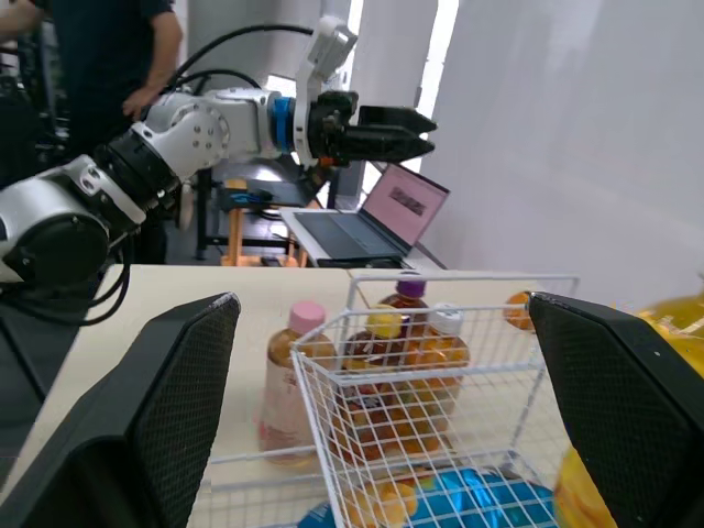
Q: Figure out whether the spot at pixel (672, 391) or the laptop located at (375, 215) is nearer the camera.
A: The spot at pixel (672, 391).
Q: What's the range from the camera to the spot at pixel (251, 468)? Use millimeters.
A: 388 millimeters.
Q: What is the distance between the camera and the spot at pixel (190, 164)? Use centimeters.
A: 36.1 centimeters.
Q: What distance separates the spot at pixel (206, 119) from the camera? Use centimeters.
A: 35.5 centimeters.
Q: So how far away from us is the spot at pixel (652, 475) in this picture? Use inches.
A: 2.5 inches.
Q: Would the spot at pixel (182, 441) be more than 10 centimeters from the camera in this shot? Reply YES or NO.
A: NO.
